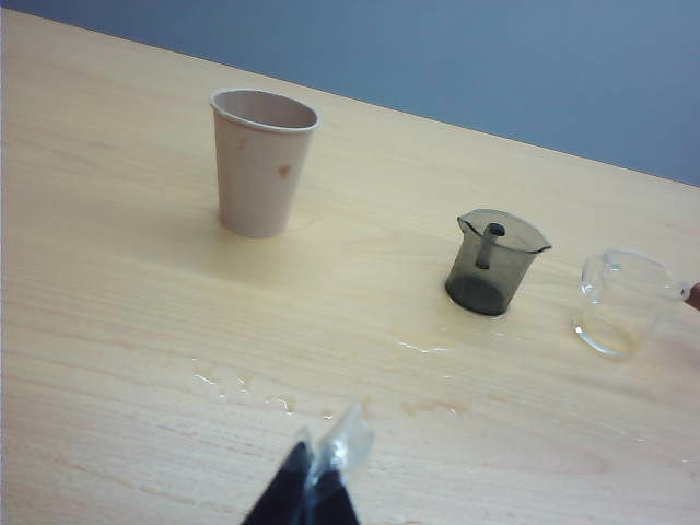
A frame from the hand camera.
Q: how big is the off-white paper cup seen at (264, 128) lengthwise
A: Around 110 mm
